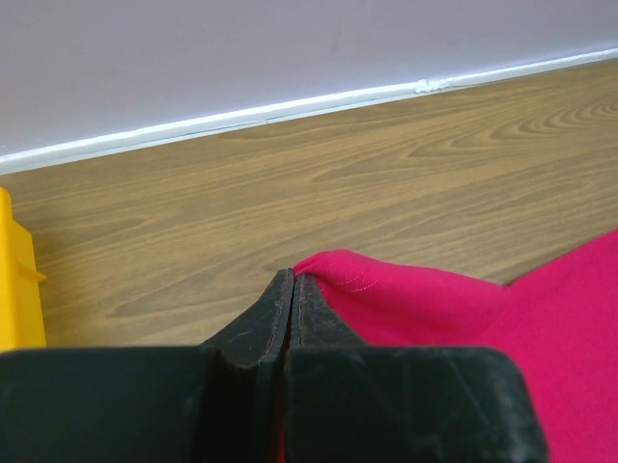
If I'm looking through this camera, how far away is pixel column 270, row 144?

~35.2 cm

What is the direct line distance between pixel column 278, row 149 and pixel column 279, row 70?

~7.0 cm

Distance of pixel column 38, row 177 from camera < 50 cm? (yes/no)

yes

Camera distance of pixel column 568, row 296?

~31.7 cm

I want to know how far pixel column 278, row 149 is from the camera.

~35.1 cm

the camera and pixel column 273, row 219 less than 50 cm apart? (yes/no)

yes

